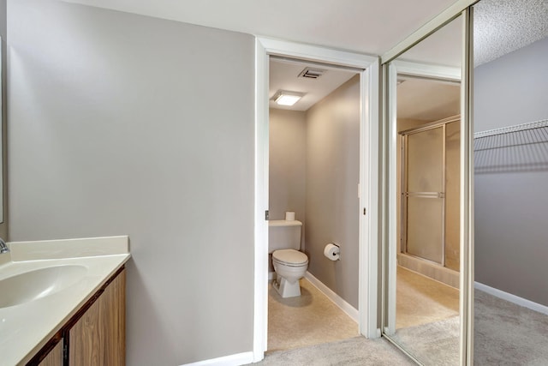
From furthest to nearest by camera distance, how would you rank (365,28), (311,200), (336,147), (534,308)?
(311,200) > (336,147) > (365,28) > (534,308)

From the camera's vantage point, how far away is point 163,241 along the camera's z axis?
1.58m

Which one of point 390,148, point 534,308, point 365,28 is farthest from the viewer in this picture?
point 390,148

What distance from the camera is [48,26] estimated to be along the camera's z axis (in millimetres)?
1402

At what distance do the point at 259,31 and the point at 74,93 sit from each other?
1.21m

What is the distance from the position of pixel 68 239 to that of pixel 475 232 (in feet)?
7.53

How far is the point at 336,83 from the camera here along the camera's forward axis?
254cm

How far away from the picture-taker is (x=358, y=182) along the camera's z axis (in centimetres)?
225

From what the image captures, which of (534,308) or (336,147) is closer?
(534,308)

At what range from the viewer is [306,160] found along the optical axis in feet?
11.3

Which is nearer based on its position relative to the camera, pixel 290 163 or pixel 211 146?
pixel 211 146

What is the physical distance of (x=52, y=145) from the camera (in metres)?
1.41

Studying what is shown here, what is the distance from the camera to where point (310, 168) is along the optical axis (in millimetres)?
3309

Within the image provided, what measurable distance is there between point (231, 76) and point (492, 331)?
7.14ft

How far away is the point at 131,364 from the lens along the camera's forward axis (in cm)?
152

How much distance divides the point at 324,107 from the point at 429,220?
5.69ft

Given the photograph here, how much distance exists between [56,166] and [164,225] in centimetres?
68

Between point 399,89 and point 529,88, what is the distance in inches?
32.7

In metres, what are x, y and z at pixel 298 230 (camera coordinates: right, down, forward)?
(0.31, 0.61, 3.16)

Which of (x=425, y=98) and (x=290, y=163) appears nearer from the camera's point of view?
(x=425, y=98)

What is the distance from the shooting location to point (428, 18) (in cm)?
155

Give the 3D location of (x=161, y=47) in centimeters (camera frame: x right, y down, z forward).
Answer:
(-72, -87, 157)

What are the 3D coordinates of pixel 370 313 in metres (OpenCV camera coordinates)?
(0.78, 1.05, 1.99)
